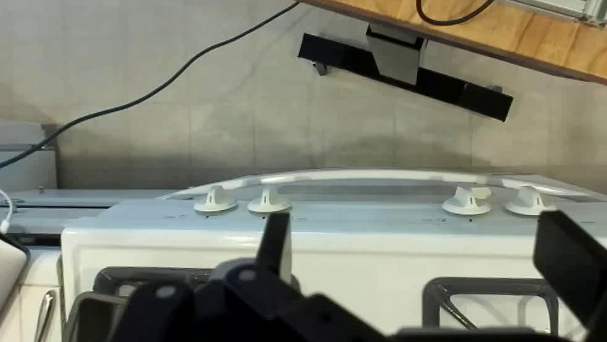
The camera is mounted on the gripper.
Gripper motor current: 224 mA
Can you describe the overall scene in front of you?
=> I'm looking down at a white appliance with dark grates on top, knobs along its front and a long curved handle. Beyond it is a pale floor with a dark cable running across it, and part of a wooden surface shows at the upper right. My dark gripper is at the bottom of the view.
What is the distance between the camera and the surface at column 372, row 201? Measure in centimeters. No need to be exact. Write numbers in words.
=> Sixty centimetres.
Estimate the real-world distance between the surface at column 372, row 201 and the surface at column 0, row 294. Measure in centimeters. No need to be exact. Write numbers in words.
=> Forty-nine centimetres.
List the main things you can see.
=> Stove, knobs, handle, grates, cable, wooden surface, floor, gripper
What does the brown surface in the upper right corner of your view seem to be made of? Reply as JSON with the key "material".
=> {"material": "wood"}
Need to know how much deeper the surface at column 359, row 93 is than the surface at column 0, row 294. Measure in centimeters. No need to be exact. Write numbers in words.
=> Eighty-two centimetres.
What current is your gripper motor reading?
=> 224 mA
